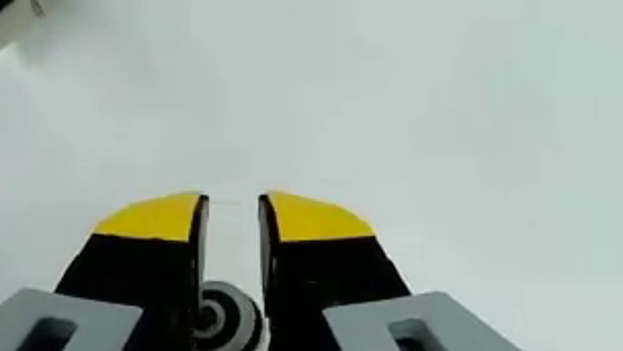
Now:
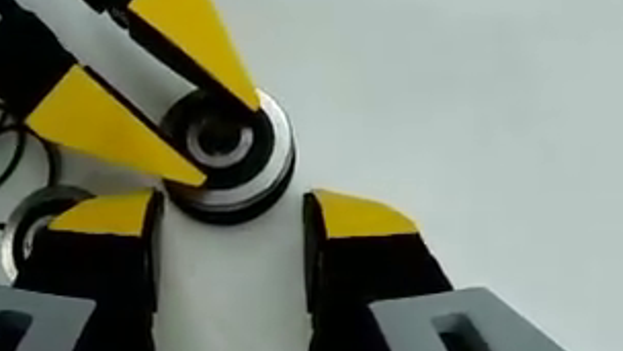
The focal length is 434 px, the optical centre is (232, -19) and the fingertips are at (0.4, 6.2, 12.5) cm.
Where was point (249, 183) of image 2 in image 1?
[229, 344]
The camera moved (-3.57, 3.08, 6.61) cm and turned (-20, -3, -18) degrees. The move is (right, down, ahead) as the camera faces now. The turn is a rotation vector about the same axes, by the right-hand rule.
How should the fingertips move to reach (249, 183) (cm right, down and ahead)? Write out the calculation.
In image 1: (229, 344)
Lens distortion: too large to triangulate
Depth by eye ≈ 11.3 cm
Right of the camera ≈ 0.5 cm
Down from the camera ≈ 5.7 cm
From the fingertips = (right, down, depth) − fingertips = (0.5, 5.7, 11.3) − (0.4, 6.2, 12.5) = (0.1, -0.5, -1.2) cm
Between the fingers? yes
